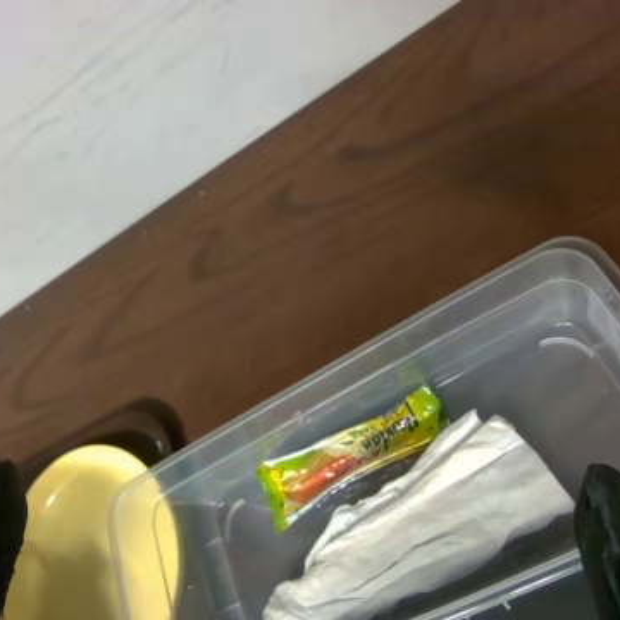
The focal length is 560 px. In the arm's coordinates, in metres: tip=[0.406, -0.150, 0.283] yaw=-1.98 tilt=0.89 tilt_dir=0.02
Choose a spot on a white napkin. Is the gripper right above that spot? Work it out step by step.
White napkin: pixel (479, 493)
Spot straight below the gripper: (509, 514)
Gap right in the picture ≈ -0.015 m
Gap up in the picture ≈ 0.011 m
Picture right, in the arm's axes = (cos(yaw), sin(yaw)) = (cos(-1.98), sin(-1.98)) = (-0.398, -0.917)
Picture up, in the arm's axes = (-sin(yaw), cos(yaw)) = (0.917, -0.398)
Move = gap right * picture right + gap up * picture up = -0.015 * (-0.398, -0.917) + 0.011 * (0.917, -0.398) = (0.016, 0.009) m
Goal = tip + move = (0.406, -0.150) + (0.016, 0.009) = (0.422, -0.141) m
Length of the move = sqrt(0.016^2 + 0.009^2) = 0.018 m
Lined up (within 0.02 m)? 0.018 < 0.02, so yes
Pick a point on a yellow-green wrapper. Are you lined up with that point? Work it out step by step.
Yellow-green wrapper: pixel (384, 440)
Spot straight below the gripper: (509, 514)
Gap right in the picture ≈ -0.068 m
Gap up in the picture ≈ 0.044 m
Picture right, in the arm's axes = (cos(yaw), sin(yaw)) = (cos(-1.98), sin(-1.98)) = (-0.398, -0.917)
Picture up, in the arm's axes = (-sin(yaw), cos(yaw)) = (0.917, -0.398)
Move = gap right * picture right + gap up * picture up = -0.068 * (-0.398, -0.917) + 0.044 * (0.917, -0.398) = (0.067, 0.045) m
Goal = tip + move = (0.406, -0.150) + (0.067, 0.045) = (0.473, -0.105) m
Length of the move = sqrt(0.067^2 + 0.045^2) = 0.081 m
Lined up (within 0.02 m)? 0.081 >= 0.02, so no
